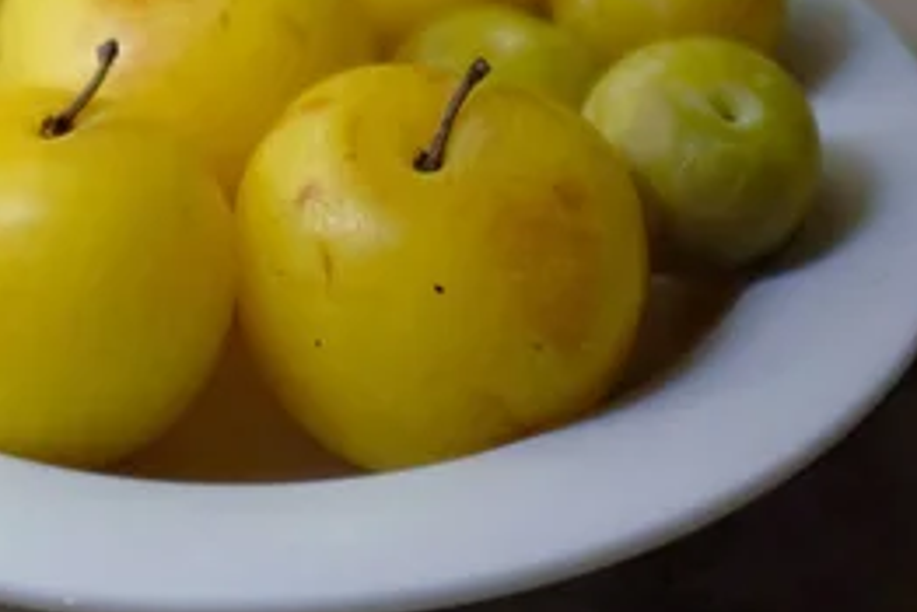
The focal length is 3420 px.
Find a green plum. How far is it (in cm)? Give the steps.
Position in the image: (712, 148)
Endpoints: (642, 50), (778, 246)
Size in the image = sqrt((778 - 642)^2 + (246 - 50)^2) = 239 px
Real size: about 3.9 cm
Distance = focal length * real size / size in the image = 3420 * 3.9 / 239 = 55.8 cm
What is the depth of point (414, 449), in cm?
53.4
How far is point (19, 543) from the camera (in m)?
0.515
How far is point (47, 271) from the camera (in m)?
0.526
